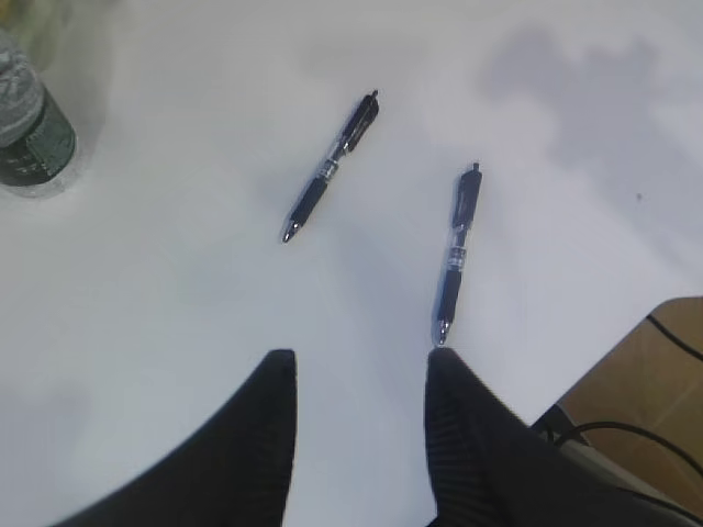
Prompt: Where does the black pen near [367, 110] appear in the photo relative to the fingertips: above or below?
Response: The black pen near [367, 110] appears above the fingertips in the photo.

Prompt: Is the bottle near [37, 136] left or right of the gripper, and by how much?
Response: Around 18.5 cm left.

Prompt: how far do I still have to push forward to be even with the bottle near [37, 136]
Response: I'd say 21.4 cm.

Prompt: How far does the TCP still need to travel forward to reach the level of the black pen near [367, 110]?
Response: It's 33.0 cm.

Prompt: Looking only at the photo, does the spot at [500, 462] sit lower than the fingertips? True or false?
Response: True.

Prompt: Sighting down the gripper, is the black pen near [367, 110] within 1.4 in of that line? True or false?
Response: True.

